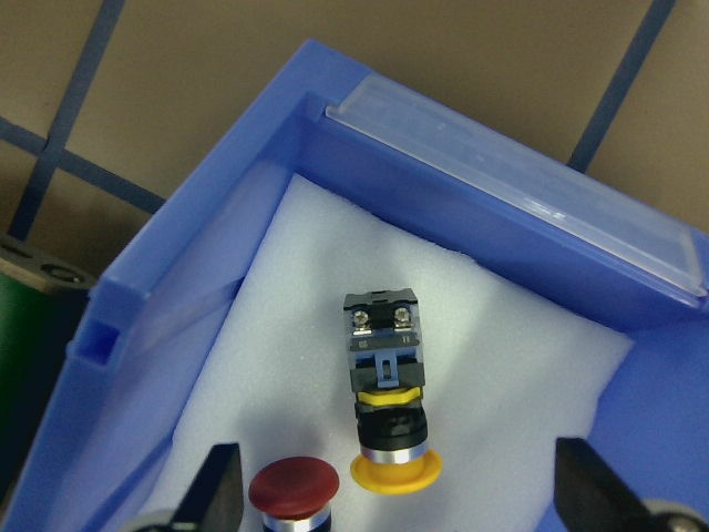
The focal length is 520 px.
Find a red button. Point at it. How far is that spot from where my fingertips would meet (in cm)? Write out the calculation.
Where the fingertips would meet: pixel (394, 451), depth ≈ 16.0 cm
Red button: pixel (291, 488), depth ≈ 21.4 cm
Forward = object depth - fingertip depth = 21.4 - 16.0 = 5.4 cm
Right of the fingertips ≈ -3.9 cm
Down from the fingertips ≈ 3.5 cm
Straight-line distance = √(forward² + right² + down²) = √(5.4² + (-3.9)² + 3.5²) = 7.5 cm
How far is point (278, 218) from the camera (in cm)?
22.8
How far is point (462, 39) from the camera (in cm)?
24.9
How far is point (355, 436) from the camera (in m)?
0.241
